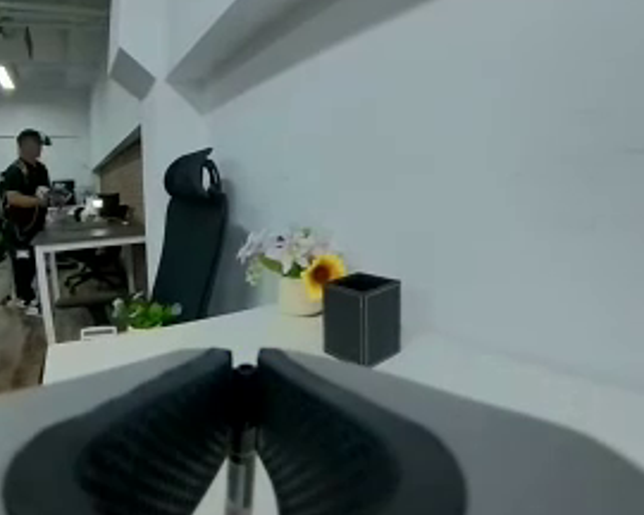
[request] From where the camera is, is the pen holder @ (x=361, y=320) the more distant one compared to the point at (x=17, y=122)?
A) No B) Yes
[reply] A
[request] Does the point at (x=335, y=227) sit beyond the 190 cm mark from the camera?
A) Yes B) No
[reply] B
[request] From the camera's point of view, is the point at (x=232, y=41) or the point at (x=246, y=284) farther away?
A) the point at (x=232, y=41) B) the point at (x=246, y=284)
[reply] B
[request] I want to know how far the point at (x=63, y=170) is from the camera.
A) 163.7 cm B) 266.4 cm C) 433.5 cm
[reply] C
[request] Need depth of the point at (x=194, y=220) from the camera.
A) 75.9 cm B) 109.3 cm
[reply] B
